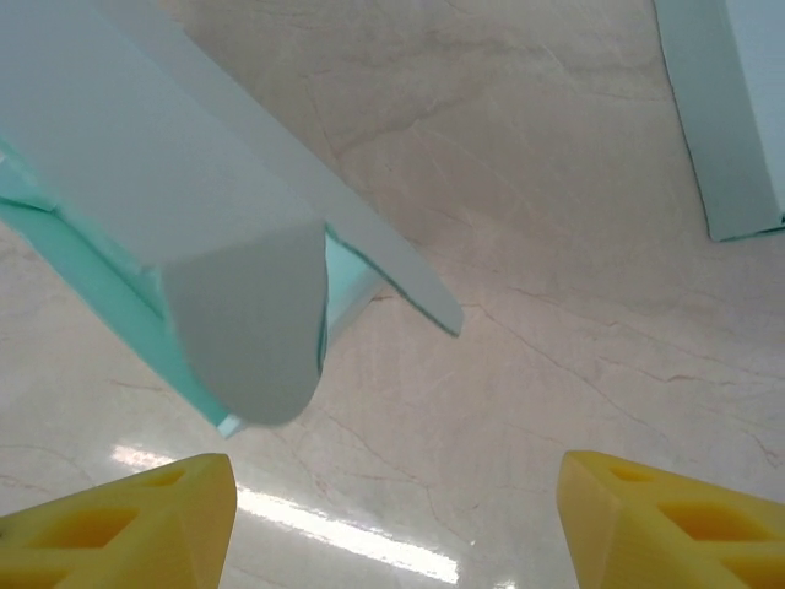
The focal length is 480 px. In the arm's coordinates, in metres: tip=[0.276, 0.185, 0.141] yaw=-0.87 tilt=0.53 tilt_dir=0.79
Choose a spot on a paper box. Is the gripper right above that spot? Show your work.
Paper box: at (724, 46)
Spot straight below the gripper: (408, 390)
Gap right in the image ≈ 0.121 m
Gap up in the image ≈ 0.134 m
Image right, in the arm's axes = (cos(yaw), sin(yaw)) = (cos(-0.87), sin(-0.87)) = (0.645, -0.764)
Image up, in the arm's axes = (-sin(yaw), cos(yaw)) = (0.764, 0.645)
Move = gap right × image right + gap up × image up = 0.121 × (0.645, -0.764) + 0.134 × (0.764, 0.645) = (0.180, -0.006) m
Goal = tip + move = (0.276, 0.185) + (0.180, -0.006) = (0.456, 0.179) m
Distance to move = √(0.180² + (-0.006)²) = 0.180 m
Lined up (within 0.02 m)? 0.180 ≥ 0.02, so no
